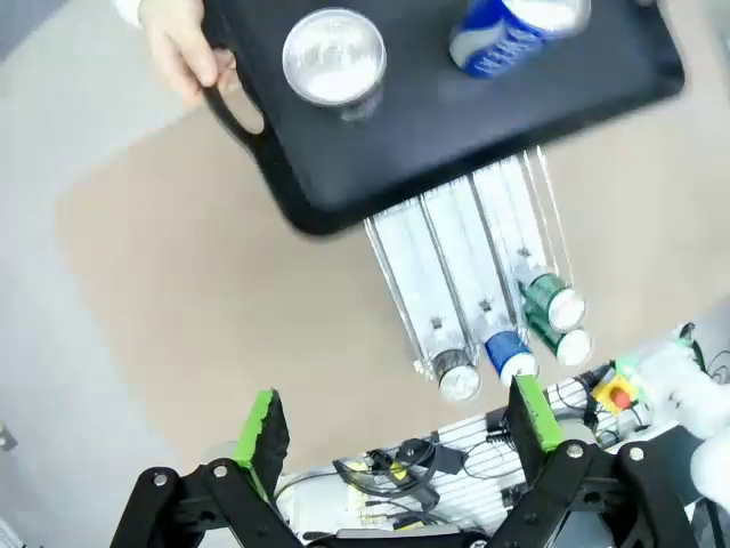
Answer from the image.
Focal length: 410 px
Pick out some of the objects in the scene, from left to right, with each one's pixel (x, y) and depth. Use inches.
blue soda can: [509, 355]; 18.6 in
green soda can: [564, 307]; 17.5 in
green soda can: [573, 348]; 18.2 in
red emergency stop button: [619, 397]; 27.7 in

